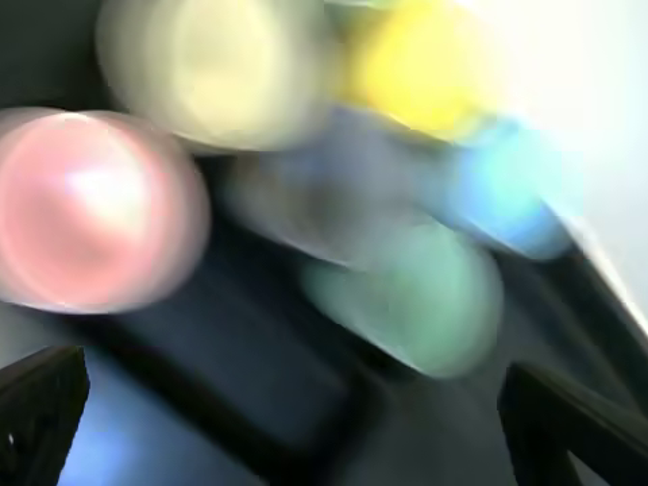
> Please report the distance between the lens and point column 358, row 421.
Roughly 34 centimetres.
> Depth reading at point column 70, row 139?
Roughly 16 centimetres.
> Let me know the depth of point column 254, row 269.
Roughly 29 centimetres.
